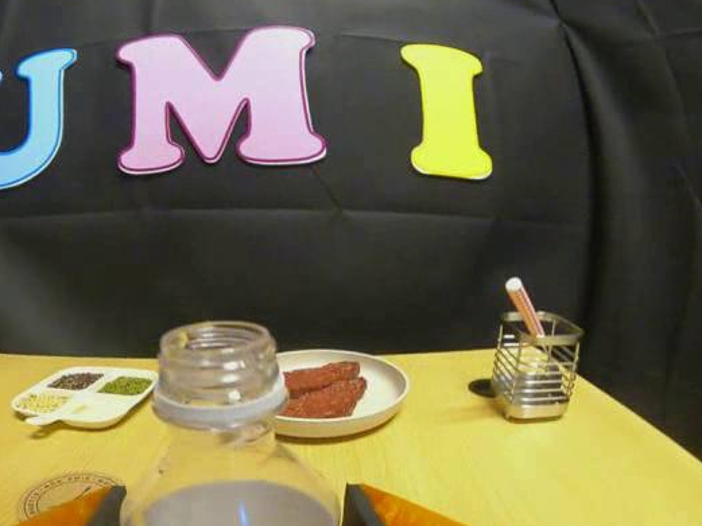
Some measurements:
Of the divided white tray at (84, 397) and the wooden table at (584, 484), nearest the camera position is the wooden table.
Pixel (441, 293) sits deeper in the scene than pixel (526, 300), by 41.1 cm.
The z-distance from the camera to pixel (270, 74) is 67.0 cm.
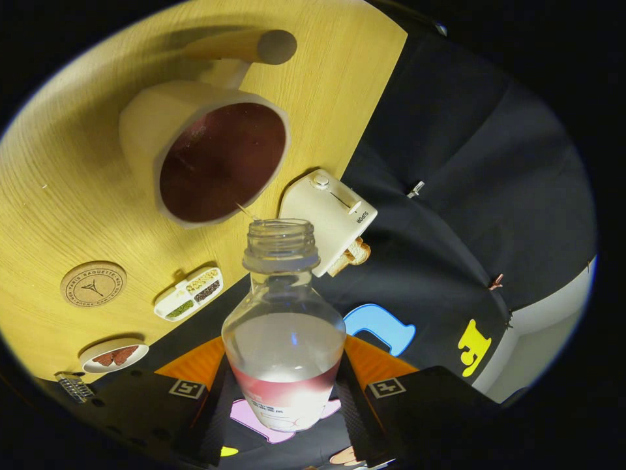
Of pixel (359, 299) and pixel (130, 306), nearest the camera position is pixel (130, 306).
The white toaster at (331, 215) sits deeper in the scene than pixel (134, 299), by 14.6 cm.
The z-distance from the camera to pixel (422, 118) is 69.7 cm.
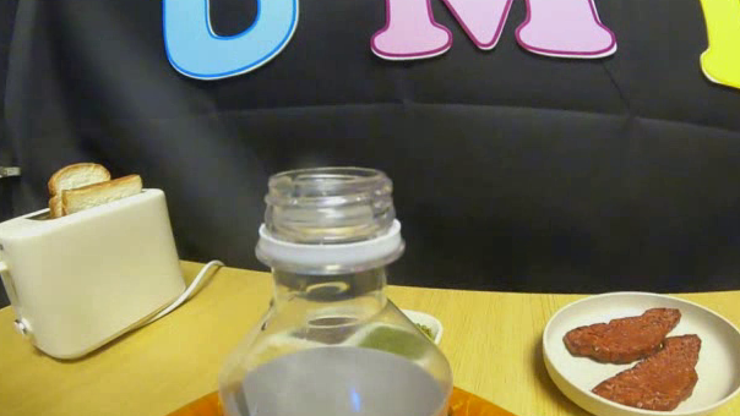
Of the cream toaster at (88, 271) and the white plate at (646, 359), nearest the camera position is the white plate.
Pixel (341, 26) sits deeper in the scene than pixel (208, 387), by 23.4 cm.
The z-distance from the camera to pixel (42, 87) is 70.2 cm.
